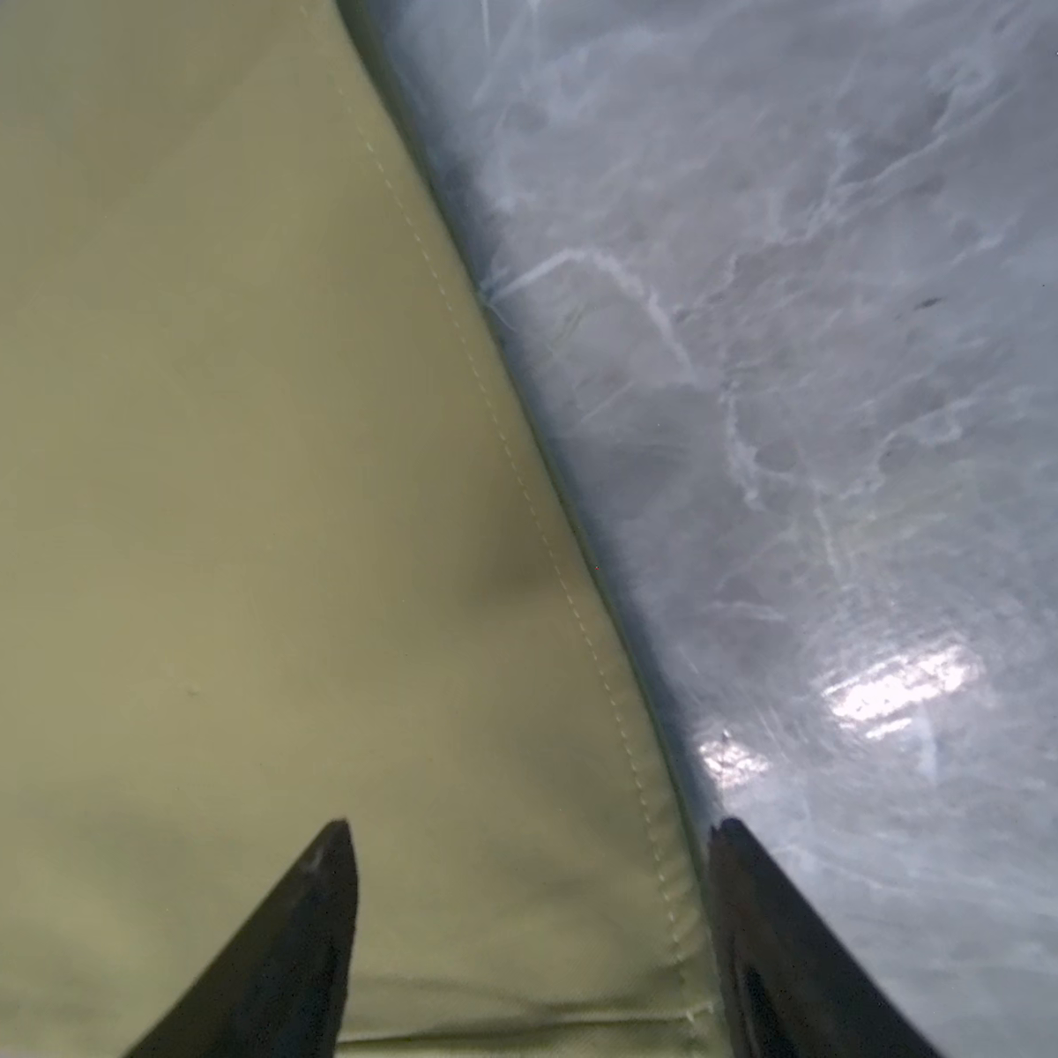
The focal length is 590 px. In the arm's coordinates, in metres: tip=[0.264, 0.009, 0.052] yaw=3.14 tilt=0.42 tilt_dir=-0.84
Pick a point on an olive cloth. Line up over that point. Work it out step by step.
Olive cloth: pixel (150, 589)
Going straight down, the gripper lands at: (578, 721)
Offset right in the image ≈ -0.114 m
Offset up in the image ≈ 0.022 m
Image right, in the arm's axes = (cos(yaw), sin(yaw)) = (cos(3.14), sin(3.14)) = (-1.000, 0.002)
Image up, in the arm's axes = (-sin(yaw), cos(yaw)) = (-0.002, -1.000)
Move = offset right × image right + offset up × image up = -0.114 × (-1.000, 0.002) + 0.022 × (-0.002, -1.000) = (0.114, -0.022) m
Goal = tip + move = (0.264, 0.009) + (0.114, -0.022) = (0.378, -0.013) m
Length of the move = √(0.114² + (-0.022)²) = 0.116 m
Lined up already (within 0.02 m)? 0.116 ≥ 0.02, so no
